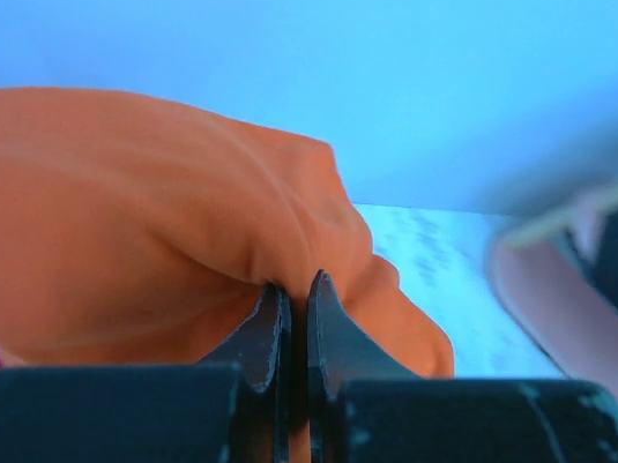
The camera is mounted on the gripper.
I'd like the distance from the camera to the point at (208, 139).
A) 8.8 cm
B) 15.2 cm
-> B
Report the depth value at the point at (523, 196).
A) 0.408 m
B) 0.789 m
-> B
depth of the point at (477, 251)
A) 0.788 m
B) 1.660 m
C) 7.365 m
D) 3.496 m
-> A
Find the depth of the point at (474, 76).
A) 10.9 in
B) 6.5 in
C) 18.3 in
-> C
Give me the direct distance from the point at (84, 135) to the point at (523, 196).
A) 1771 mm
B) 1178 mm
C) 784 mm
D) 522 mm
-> C
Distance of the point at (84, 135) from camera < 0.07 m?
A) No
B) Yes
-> A
